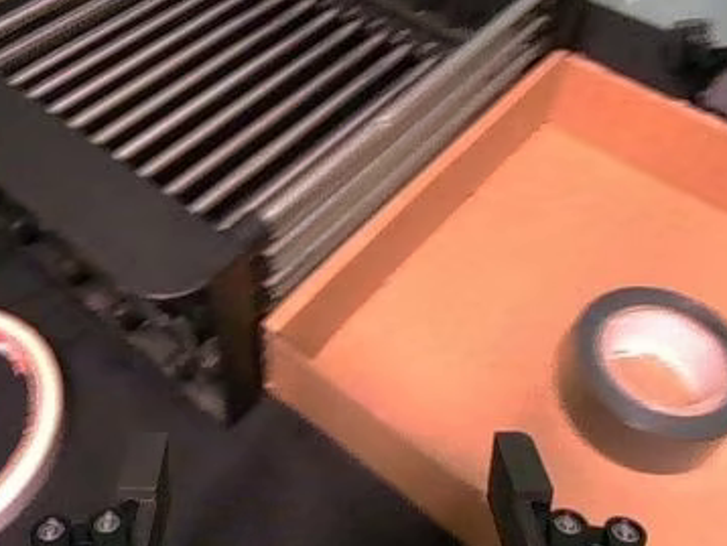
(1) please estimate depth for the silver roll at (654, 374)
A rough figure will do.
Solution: 30 cm
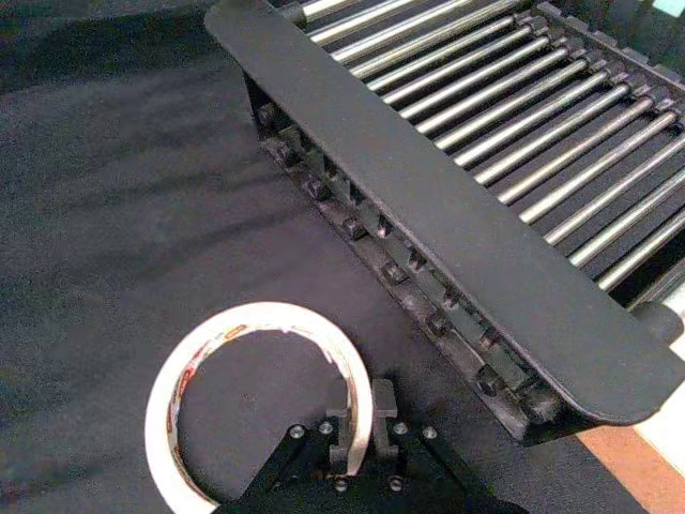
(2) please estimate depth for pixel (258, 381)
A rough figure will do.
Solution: 19 cm
